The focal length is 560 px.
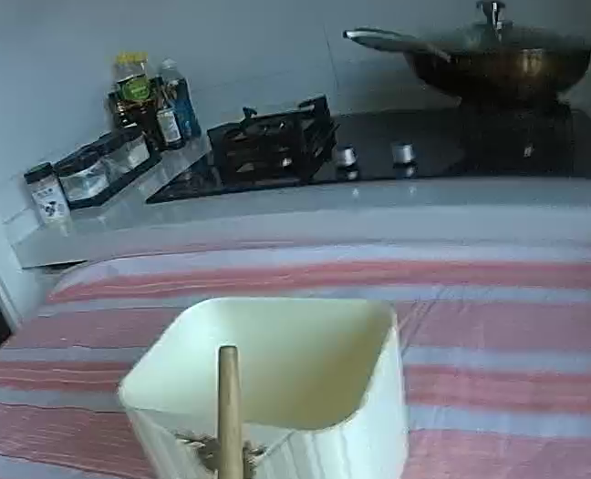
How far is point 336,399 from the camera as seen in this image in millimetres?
385

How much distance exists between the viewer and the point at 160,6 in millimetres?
1258

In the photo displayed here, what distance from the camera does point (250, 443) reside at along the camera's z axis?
292 millimetres

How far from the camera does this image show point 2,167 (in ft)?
3.019

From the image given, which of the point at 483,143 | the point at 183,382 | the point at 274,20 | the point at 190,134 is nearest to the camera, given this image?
the point at 183,382

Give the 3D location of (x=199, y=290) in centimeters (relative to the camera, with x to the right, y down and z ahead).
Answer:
(-12.2, 6.5, 70.8)

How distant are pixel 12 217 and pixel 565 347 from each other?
90.3 centimetres

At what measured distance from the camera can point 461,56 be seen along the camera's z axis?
755 mm

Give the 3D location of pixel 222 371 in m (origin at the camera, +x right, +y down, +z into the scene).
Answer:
(-0.021, 0.037, 0.155)

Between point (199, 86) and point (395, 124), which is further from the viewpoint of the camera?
point (199, 86)

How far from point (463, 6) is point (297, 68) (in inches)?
15.73

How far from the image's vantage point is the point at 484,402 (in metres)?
0.435

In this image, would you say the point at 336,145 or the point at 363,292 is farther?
the point at 336,145

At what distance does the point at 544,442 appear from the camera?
381mm

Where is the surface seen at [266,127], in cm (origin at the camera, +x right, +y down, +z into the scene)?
(-4.9, -21.0, 103.5)

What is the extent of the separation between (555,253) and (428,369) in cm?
25.9

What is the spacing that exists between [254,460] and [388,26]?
3.486 ft

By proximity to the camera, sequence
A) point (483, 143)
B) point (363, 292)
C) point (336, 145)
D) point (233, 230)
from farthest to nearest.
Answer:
point (336, 145) → point (483, 143) → point (233, 230) → point (363, 292)

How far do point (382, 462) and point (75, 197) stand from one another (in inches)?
33.27

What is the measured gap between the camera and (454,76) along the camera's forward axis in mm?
794

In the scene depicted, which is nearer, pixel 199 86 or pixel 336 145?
pixel 336 145

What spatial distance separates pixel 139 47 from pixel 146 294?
833 millimetres

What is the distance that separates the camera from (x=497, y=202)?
662 millimetres
